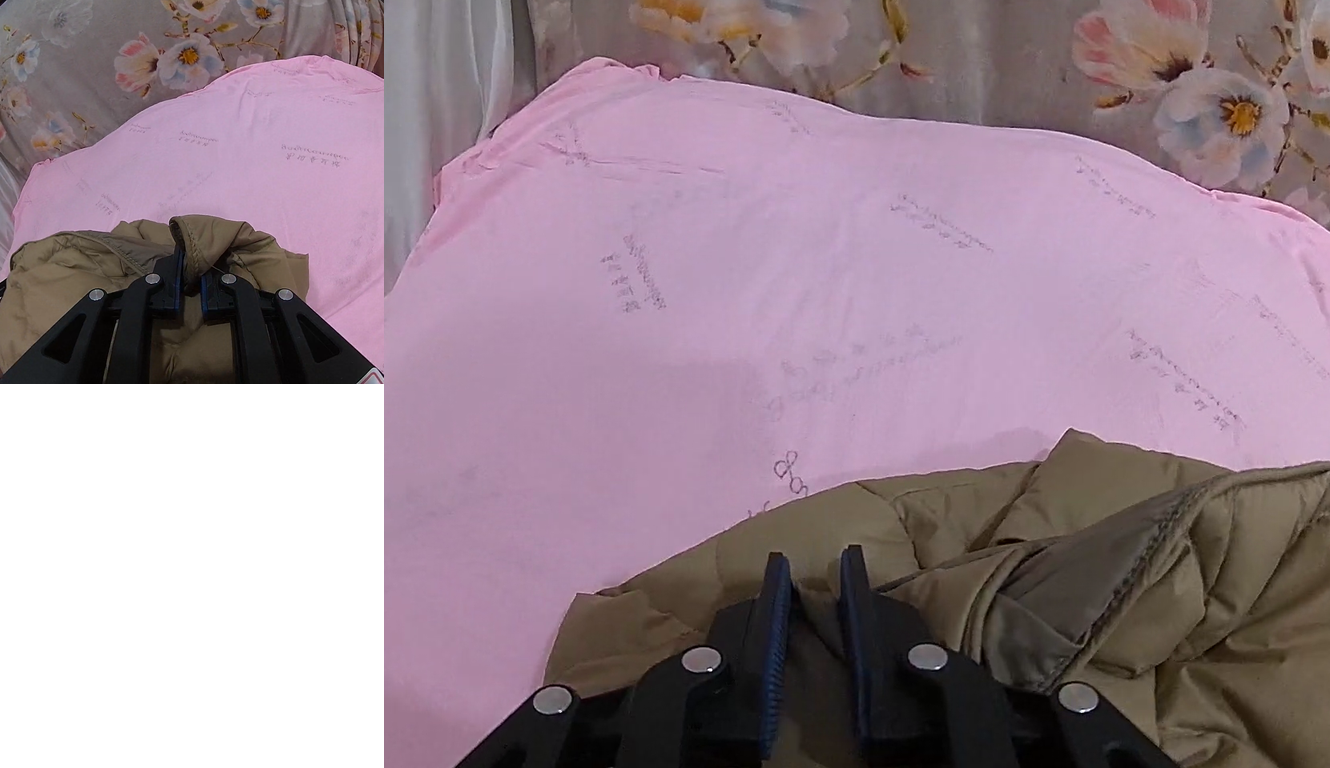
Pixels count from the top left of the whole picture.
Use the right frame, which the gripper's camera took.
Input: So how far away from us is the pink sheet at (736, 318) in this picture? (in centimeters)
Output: Roughly 25.5 centimeters.
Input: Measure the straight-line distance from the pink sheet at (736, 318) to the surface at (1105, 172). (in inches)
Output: Roughly 17.5 inches.
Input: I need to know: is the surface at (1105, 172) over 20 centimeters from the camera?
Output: Yes.
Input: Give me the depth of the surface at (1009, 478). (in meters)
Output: Roughly 0.169 meters.
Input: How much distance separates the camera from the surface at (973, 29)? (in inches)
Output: Roughly 17.9 inches.
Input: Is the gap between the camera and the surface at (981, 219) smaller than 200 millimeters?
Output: No.
